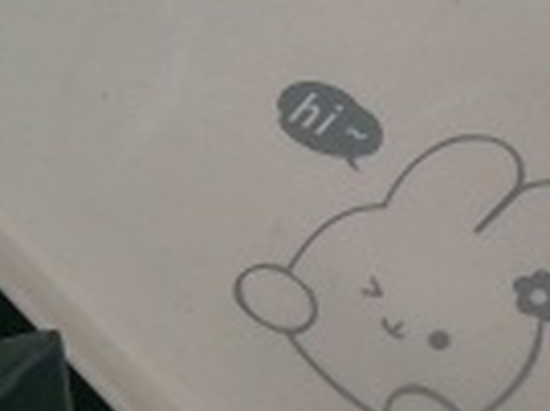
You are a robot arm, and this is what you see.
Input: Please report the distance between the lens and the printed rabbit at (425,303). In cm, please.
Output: 19.3 centimetres
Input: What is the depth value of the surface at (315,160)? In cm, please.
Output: 22.3 centimetres
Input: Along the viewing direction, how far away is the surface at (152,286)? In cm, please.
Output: 21.5 centimetres
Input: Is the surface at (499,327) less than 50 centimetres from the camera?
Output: yes
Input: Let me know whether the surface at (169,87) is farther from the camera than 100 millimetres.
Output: yes
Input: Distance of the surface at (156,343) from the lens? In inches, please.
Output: 8.1 inches
